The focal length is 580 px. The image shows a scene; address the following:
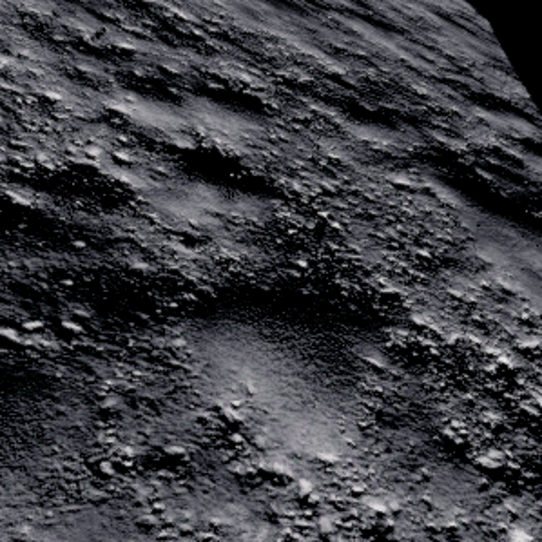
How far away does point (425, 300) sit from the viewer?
3.40 meters

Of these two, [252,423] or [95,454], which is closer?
[95,454]

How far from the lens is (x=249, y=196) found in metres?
3.61

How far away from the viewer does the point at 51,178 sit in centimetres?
318

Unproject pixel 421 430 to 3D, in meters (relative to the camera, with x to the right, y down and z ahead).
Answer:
(0.71, 0.73, 2.67)

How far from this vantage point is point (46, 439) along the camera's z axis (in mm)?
2198

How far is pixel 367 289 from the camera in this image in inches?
130

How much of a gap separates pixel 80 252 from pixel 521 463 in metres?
2.29

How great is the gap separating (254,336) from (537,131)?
17.6 ft

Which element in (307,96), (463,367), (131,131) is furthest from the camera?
(307,96)

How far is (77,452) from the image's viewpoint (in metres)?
2.19

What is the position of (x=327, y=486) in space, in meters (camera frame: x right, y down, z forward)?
(0.24, 0.83, 2.34)

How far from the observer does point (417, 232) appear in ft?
12.9

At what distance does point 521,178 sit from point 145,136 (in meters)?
3.53

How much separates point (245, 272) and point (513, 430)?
1587 mm

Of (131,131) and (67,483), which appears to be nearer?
(67,483)

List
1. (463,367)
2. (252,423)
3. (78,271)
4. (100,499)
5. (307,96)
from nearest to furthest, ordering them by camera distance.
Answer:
(100,499), (252,423), (78,271), (463,367), (307,96)

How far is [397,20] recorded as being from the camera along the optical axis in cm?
795

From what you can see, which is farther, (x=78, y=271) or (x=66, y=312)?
(x=78, y=271)

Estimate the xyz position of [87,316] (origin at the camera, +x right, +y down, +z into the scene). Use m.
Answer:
(-0.73, 0.17, 2.62)

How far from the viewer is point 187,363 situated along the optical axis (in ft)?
8.48

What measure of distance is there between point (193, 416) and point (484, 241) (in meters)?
2.67

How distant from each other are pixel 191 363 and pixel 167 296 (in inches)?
15.2
